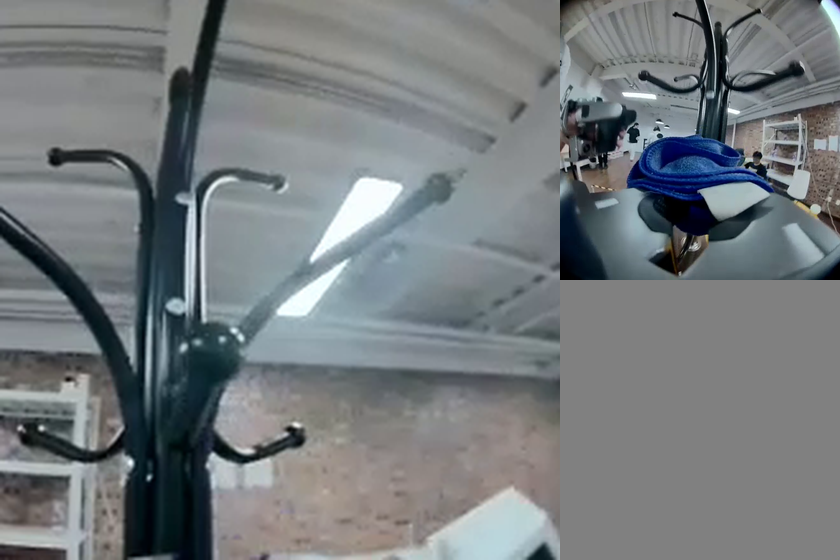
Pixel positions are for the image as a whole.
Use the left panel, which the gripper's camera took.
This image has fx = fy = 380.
<question>What is the distance between the camera and the surface at (532, 451)?
A: 3.46 m B: 2.27 m</question>
<answer>A: 3.46 m</answer>
<question>What's the camera depth reading for the surface at (466, 113)?
A: 0.90 m B: 1.80 m</question>
<answer>B: 1.80 m</answer>
<question>what is distance of the surface at (105, 416) to the camera
A: 0.73 m B: 0.41 m C: 2.32 m D: 1.30 m</question>
<answer>C: 2.32 m</answer>
<question>quick q: the surface at (306, 90) under 0.7 m from the cam?
A: Yes B: No</question>
<answer>B: No</answer>
<question>Can you tell me whether the surface at (105, 428) or the surface at (44, 31) is closer to the camera?
A: the surface at (44, 31) B: the surface at (105, 428)</question>
<answer>A: the surface at (44, 31)</answer>
